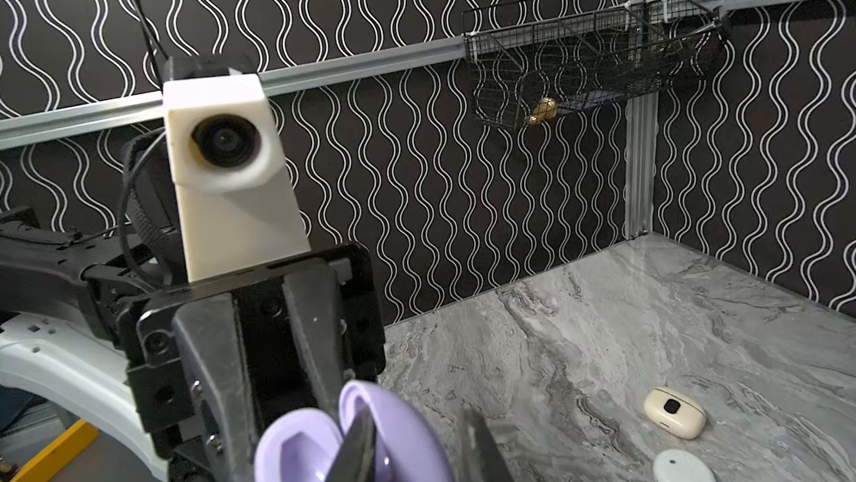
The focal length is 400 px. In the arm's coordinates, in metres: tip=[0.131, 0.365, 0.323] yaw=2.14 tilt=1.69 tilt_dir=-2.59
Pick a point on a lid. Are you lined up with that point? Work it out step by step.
Lid: at (404, 453)
Going straight down, the gripper lands at: (413, 433)
Gap right in the picture ~ -0.001 m
Gap up in the picture ~ -0.008 m
Picture right, in the arm's axes = (cos(yaw), sin(yaw)) = (cos(2.14), sin(2.14)) = (-0.539, 0.842)
Picture up, in the arm's axes = (-sin(yaw), cos(yaw)) = (-0.842, -0.539)
Move = gap right * picture right + gap up * picture up = -0.001 * (-0.539, 0.842) + (-0.008) * (-0.842, -0.539) = (0.007, 0.003) m
Target = tip + move = (0.131, 0.365) + (0.007, 0.003) = (0.138, 0.368) m
Length of the move = sqrt(0.007**2 + 0.003**2) = 0.008 m
Lined up (within 0.02 m)? 0.008 < 0.02, so yes
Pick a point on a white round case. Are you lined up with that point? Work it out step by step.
White round case: at (685, 478)
Going straight down, the gripper lands at: (413, 433)
Gap right in the picture ~ 0.206 m
Gap up in the picture ~ 0.188 m, after correcting for the viewing angle (in raw pixels, the point is below the landing spot)
Picture right, in the arm's axes = (cos(yaw), sin(yaw)) = (cos(2.14), sin(2.14)) = (-0.539, 0.842)
Picture up, in the arm's axes = (-sin(yaw), cos(yaw)) = (-0.842, -0.539)
Move = gap right * picture right + gap up * picture up = 0.206 * (-0.539, 0.842) + 0.188 * (-0.842, -0.539) = (-0.269, 0.072) m
Target = tip + move = (0.131, 0.365) + (-0.269, 0.072) = (-0.138, 0.437) m
Length of the move = sqrt((-0.269)**2 + 0.072**2) = 0.278 m
Lined up (within 0.02 m)? 0.278 >= 0.02, so no
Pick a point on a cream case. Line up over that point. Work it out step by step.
Cream case: at (674, 413)
Going straight down, the gripper lands at: (413, 433)
Gap right in the picture ~ 0.235 m
Gap up in the picture ~ 0.251 m
Picture right, in the arm's axes = (cos(yaw), sin(yaw)) = (cos(2.14), sin(2.14)) = (-0.539, 0.842)
Picture up, in the arm's axes = (-sin(yaw), cos(yaw)) = (-0.842, -0.539)
Move = gap right * picture right + gap up * picture up = 0.235 * (-0.539, 0.842) + 0.251 * (-0.842, -0.539) = (-0.338, 0.063) m
Target = tip + move = (0.131, 0.365) + (-0.338, 0.063) = (-0.207, 0.428) m
Length of the move = sqrt((-0.338)**2 + 0.063**2) = 0.344 m
Lined up before the move (within 0.02 m)? 0.344 >= 0.02, so no
